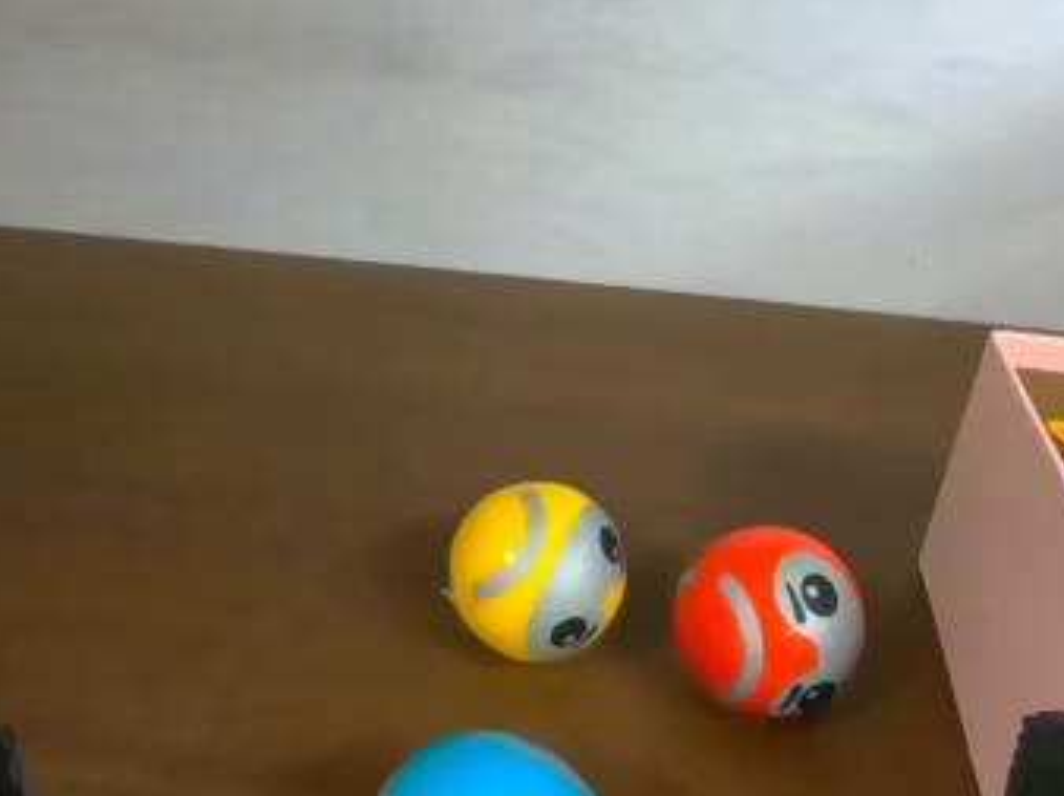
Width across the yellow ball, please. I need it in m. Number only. 0.056
